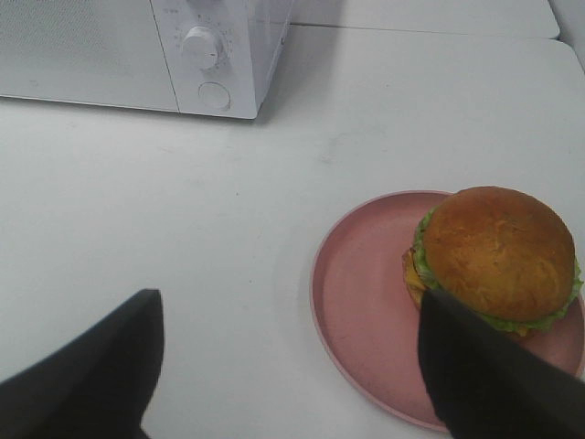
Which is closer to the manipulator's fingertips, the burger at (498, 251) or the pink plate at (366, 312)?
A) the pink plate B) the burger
B) the burger
